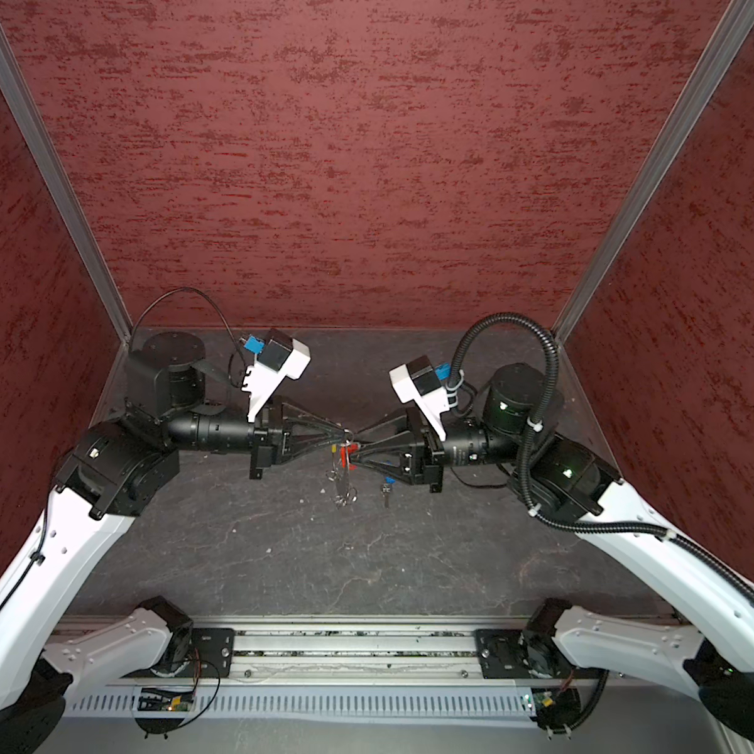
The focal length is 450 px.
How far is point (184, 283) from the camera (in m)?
1.16
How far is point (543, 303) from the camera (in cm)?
120.6
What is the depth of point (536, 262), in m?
1.11
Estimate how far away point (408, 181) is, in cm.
94.0
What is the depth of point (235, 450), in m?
0.48
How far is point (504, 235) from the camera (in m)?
1.04
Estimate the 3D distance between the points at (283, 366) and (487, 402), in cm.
22.5
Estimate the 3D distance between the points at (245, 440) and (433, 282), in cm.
81.8
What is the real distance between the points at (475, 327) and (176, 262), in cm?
87.2
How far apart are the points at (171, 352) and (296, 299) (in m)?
0.79
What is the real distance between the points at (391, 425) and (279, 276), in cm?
68.5
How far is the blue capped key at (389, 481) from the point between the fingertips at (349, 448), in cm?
44.1
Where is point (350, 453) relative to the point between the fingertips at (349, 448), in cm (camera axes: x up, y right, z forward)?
-0.4, 0.1, -1.3
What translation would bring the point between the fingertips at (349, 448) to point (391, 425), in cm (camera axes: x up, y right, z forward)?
2.9, 5.0, 0.0
